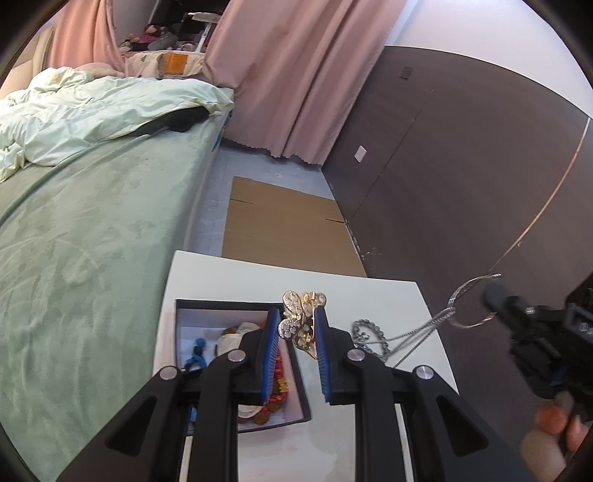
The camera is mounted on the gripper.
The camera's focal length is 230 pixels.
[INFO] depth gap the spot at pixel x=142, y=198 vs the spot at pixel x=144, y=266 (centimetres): 7.1
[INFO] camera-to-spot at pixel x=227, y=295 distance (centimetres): 26.9
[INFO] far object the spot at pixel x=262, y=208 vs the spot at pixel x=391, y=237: spot at pixel x=262, y=208
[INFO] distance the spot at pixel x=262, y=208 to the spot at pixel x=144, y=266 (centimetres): 96.6
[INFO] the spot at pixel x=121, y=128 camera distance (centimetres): 38.5
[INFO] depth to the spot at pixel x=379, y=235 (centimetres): 107.5
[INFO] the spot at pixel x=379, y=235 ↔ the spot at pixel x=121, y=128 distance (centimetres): 112.6
